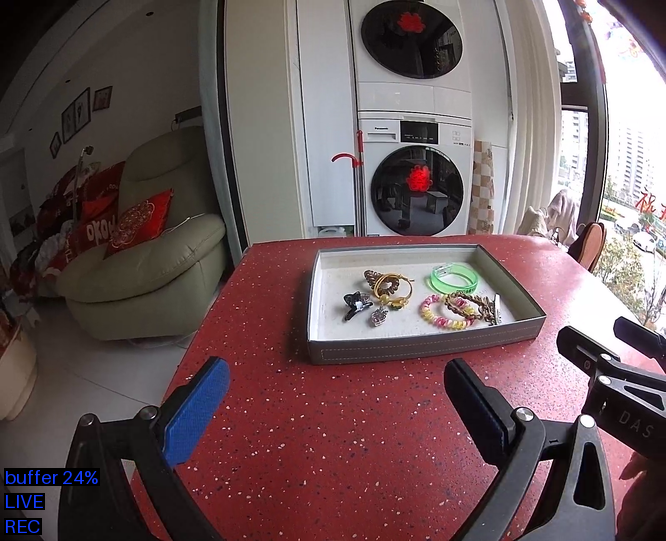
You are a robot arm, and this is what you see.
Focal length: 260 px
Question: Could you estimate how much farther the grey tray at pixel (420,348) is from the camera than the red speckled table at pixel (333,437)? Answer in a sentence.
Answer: The distance from the camera to the grey tray at pixel (420,348) minus the distance to the red speckled table at pixel (333,437) comes out to 5.7 cm.

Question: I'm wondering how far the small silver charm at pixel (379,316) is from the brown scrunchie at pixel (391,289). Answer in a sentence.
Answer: The segment joining the brown scrunchie at pixel (391,289) and the small silver charm at pixel (379,316) has a length of 5.2 cm.

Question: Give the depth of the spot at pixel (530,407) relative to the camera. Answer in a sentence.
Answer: The distance from the camera to the spot at pixel (530,407) is 18.1 cm.

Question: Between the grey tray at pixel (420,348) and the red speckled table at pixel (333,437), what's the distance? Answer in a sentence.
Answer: As the crow flies, the grey tray at pixel (420,348) to the red speckled table at pixel (333,437) is 12.5 cm.

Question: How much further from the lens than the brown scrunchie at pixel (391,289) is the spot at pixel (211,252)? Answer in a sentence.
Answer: The offset in depth of the spot at pixel (211,252) relative to the brown scrunchie at pixel (391,289) is 62.3 cm.

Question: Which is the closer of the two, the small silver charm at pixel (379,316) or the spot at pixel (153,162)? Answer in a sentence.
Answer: Depth-wise, of the small silver charm at pixel (379,316) and the spot at pixel (153,162), the nearer is the small silver charm at pixel (379,316).

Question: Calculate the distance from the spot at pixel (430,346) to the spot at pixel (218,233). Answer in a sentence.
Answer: The distance separating the spot at pixel (430,346) and the spot at pixel (218,233) is roughly 100.5 cm.

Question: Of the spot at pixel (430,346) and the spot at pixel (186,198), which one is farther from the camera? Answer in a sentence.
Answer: Of the spot at pixel (186,198) and the spot at pixel (430,346), the one with the larger depth is the spot at pixel (186,198).

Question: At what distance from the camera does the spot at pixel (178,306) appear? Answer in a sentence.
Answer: The camera sees the spot at pixel (178,306) at a depth of 86.3 cm.

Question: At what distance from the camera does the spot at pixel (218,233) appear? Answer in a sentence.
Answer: From where the picture was taken, the spot at pixel (218,233) is about 100.3 cm away.

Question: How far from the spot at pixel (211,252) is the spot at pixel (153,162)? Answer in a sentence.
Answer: The spot at pixel (211,252) lies at a distance from the spot at pixel (153,162) of about 88.7 cm.

